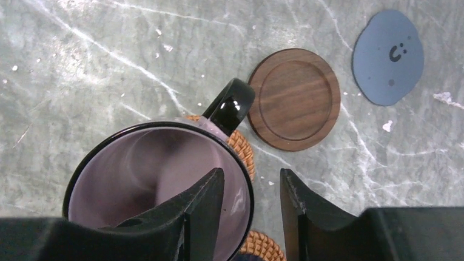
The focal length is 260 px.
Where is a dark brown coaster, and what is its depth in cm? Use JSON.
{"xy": [293, 113], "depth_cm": 23.4}
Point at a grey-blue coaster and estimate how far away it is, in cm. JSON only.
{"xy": [388, 51], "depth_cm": 25.6}
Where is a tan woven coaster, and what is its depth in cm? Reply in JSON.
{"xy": [238, 142], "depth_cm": 22.5}
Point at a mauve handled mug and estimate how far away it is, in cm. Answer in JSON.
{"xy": [152, 159], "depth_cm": 18.3}
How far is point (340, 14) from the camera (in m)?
0.239
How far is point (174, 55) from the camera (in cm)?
20.6
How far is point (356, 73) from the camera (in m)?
0.250
